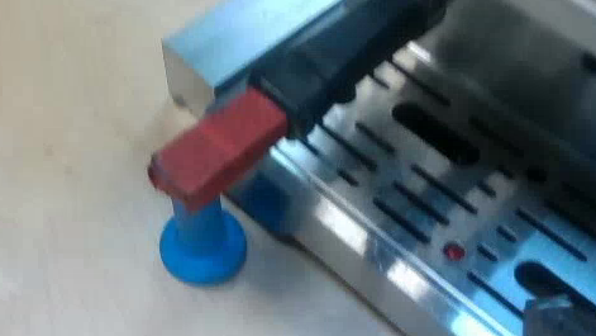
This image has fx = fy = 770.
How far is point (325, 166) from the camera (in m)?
0.420
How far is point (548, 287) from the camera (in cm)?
38.6
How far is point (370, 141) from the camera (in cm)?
42.8
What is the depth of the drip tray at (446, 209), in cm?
42.7
